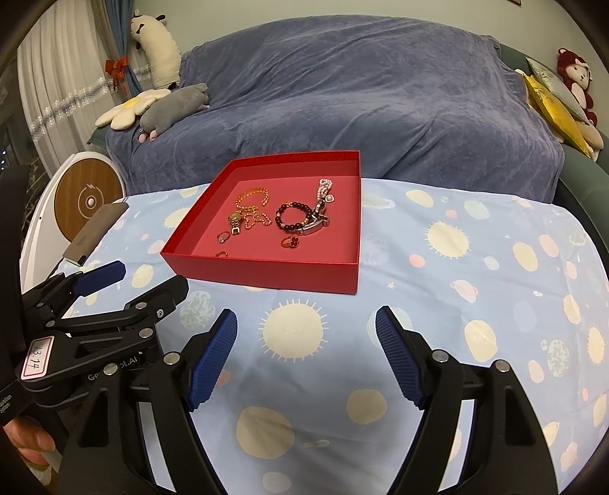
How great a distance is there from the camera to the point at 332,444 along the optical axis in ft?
0.46

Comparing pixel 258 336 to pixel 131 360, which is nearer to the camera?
pixel 131 360

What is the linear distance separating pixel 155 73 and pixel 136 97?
0.46 meters

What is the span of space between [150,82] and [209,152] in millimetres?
1310

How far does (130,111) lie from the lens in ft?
2.86

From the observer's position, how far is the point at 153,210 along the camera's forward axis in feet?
1.40

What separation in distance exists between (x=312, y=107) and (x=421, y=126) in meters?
0.40

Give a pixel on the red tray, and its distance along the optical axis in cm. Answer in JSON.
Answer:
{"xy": [267, 272], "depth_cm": 23.6}

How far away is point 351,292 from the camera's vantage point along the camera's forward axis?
0.24m

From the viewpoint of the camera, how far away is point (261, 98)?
3.232 feet

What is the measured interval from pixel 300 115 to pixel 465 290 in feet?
2.49

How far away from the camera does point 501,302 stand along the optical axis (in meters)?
0.20

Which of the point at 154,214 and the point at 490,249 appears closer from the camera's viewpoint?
the point at 490,249

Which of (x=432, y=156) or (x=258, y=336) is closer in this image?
(x=258, y=336)

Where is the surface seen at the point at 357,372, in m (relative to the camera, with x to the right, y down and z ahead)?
(0.047, 0.112, 0.185)

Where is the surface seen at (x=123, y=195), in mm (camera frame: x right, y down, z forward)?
(-1006, -288, 984)

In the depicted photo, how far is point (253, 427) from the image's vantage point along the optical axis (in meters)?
0.16

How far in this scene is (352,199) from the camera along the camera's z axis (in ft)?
1.14
